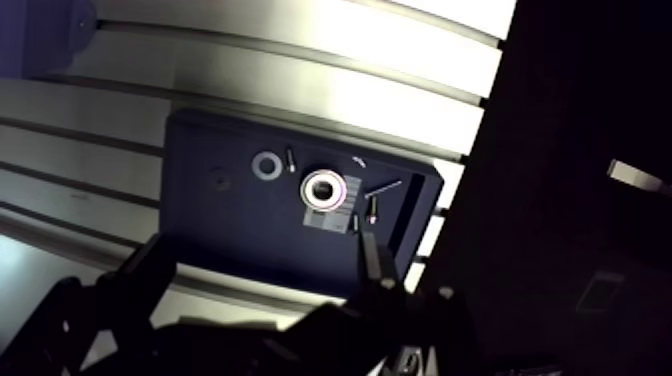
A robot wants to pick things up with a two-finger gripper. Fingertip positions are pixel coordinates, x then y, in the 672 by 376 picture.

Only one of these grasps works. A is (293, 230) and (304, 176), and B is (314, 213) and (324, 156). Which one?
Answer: B

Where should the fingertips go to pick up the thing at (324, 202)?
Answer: [[292, 203], [356, 169]]

